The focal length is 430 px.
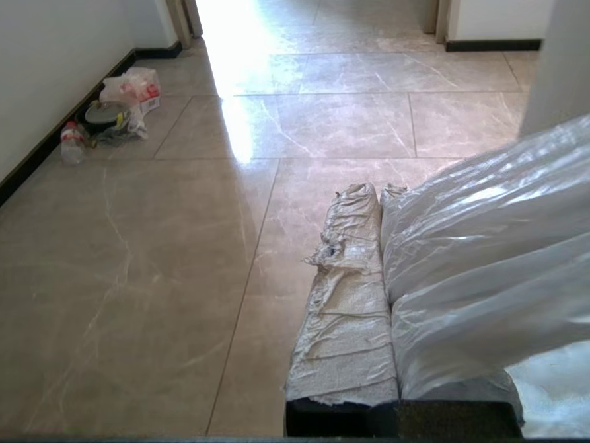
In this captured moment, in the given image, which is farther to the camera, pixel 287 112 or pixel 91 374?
pixel 287 112

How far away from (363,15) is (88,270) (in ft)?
5.978

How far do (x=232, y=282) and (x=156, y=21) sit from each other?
1.397m

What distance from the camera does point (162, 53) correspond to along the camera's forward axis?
1.957 meters

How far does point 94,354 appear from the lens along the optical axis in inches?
34.80

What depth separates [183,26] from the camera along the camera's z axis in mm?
1985

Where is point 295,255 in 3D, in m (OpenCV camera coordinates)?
(0.002, 0.080, 1.010)

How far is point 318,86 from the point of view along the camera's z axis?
162.3cm

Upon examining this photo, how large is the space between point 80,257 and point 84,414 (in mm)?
416

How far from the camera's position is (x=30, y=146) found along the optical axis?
1.403 meters

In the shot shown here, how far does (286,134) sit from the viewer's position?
1400 mm

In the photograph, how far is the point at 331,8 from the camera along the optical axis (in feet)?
7.501

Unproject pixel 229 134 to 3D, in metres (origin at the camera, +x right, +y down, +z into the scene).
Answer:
(-0.210, -0.285, 1.436)

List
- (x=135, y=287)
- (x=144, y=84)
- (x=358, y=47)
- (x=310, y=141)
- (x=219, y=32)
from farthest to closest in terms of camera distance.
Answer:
(x=219, y=32)
(x=358, y=47)
(x=144, y=84)
(x=310, y=141)
(x=135, y=287)

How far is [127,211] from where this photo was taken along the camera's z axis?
120.2 cm

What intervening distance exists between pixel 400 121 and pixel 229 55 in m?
0.927

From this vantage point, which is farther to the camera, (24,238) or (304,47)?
(304,47)
